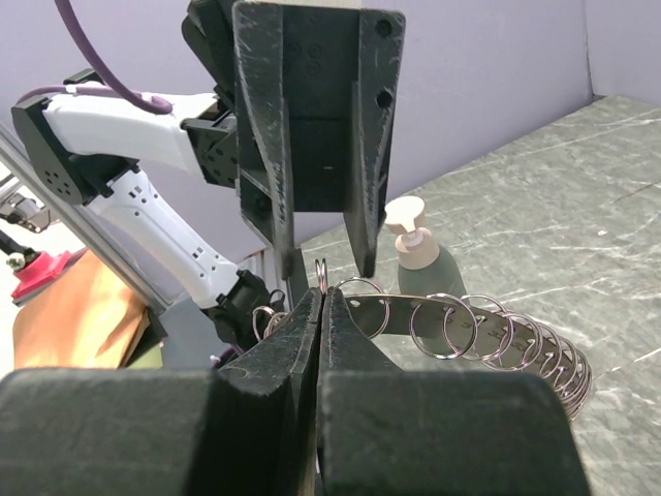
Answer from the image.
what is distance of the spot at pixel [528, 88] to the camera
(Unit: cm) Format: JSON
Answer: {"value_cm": 81.6}
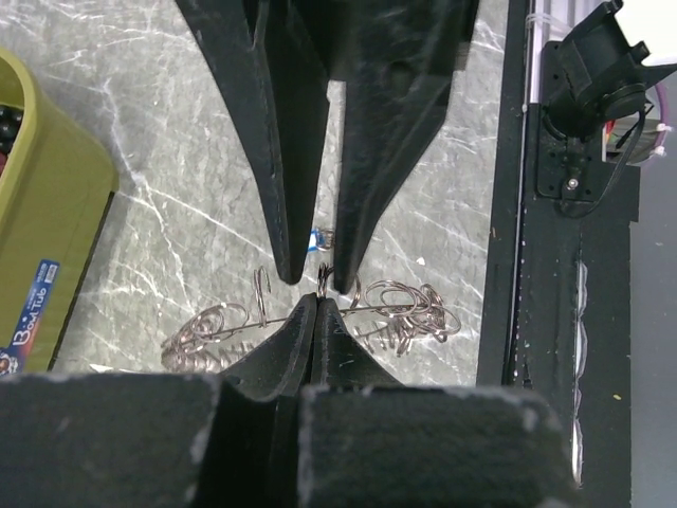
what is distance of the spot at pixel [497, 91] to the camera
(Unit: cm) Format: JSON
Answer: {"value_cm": 50.2}
